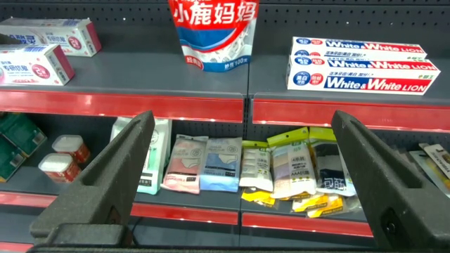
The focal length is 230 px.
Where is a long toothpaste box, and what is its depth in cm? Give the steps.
Position in the image: (308, 46)
Opposite edges: (292, 45), (425, 53)
Size in pixels = sqrt((425 - 292)^2 + (53 - 45)^2) = 133 px
Actual size ≈ 20.9 cm
Distance from the camera = focal length * actual size / size in pixels = 230 * 20.9 / 133 = 36.1 cm
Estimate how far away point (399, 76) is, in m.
0.346
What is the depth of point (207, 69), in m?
0.421
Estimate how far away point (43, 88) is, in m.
0.398
